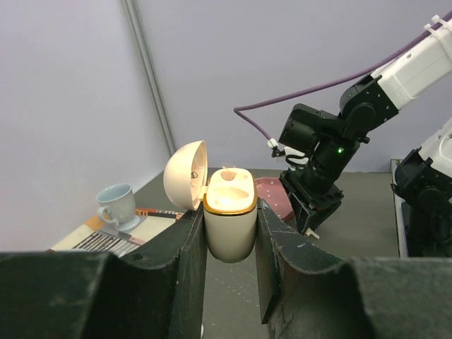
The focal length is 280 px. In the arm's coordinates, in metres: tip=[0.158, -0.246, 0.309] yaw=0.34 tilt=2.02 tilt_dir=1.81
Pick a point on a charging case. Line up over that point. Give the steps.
Charging case: at (228, 197)
Spot straight below the gripper: (231, 205)
Gap right in the picture ≈ 0.003 m
Gap up in the picture ≈ -0.027 m, ignoring height (the point only appears above the landing spot because of the viewpoint)
Picture right, in the arm's axes = (cos(yaw), sin(yaw)) = (cos(0.34), sin(0.34)) = (0.943, 0.333)
Picture up, in the arm's axes = (-sin(yaw), cos(yaw)) = (-0.333, 0.943)
Move = gap right × picture right + gap up × picture up = 0.003 × (0.943, 0.333) + (-0.027) × (-0.333, 0.943) = (0.012, -0.024) m
Goal = tip + move = (0.158, -0.246) + (0.012, -0.024) = (0.170, -0.270) m
Length of the move = √(0.012² + (-0.024)²) = 0.027 m
Lined up to begin with (within 0.02 m)? 0.027 ≥ 0.02, so no
